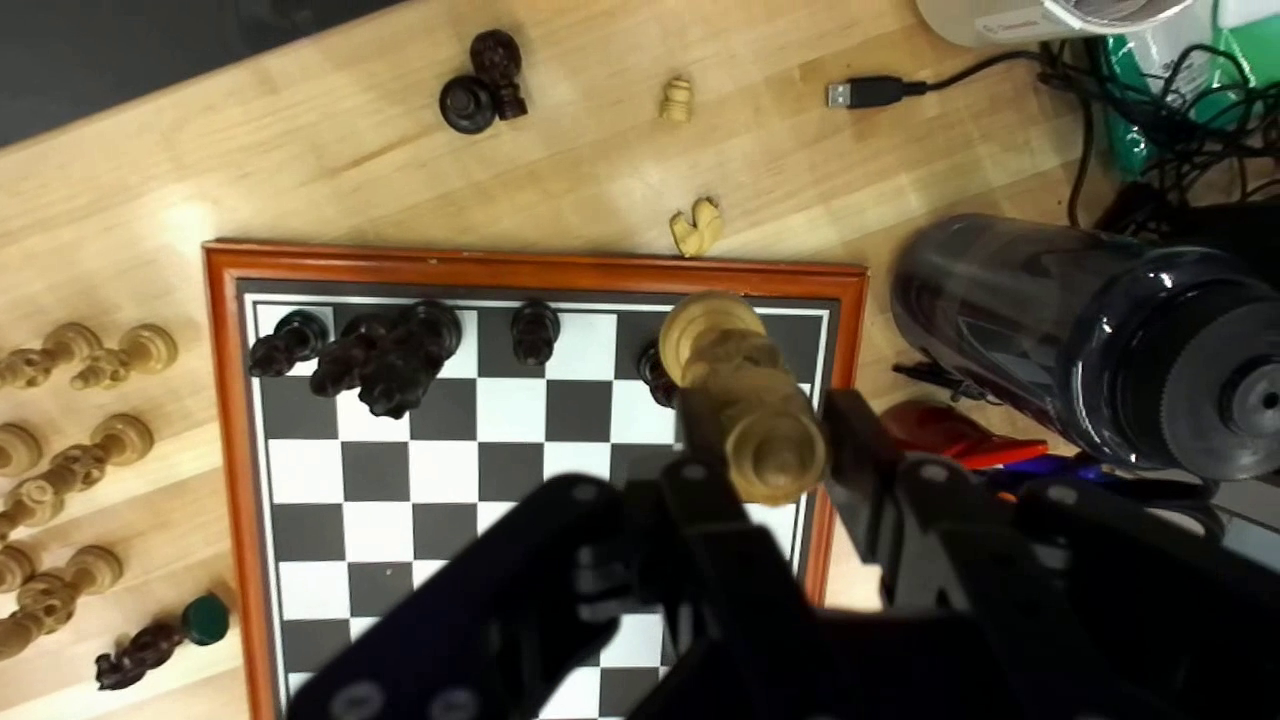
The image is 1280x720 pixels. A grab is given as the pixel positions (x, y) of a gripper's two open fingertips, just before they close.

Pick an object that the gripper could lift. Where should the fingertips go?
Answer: [[341, 381], [448, 373]]

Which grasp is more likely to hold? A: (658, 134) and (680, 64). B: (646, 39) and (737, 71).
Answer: A

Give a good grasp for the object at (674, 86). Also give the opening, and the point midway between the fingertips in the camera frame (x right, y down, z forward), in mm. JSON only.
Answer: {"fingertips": [[644, 90], [709, 114]], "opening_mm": 39, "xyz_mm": [20, -144, 411]}

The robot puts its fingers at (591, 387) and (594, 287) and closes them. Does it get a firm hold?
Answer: No

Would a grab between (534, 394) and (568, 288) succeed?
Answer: Yes

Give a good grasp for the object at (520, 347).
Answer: [[534, 304], [535, 369]]

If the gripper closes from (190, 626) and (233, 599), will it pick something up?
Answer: Yes

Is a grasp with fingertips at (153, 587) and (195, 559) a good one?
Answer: No

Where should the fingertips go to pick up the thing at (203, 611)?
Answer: [[180, 638], [243, 589]]

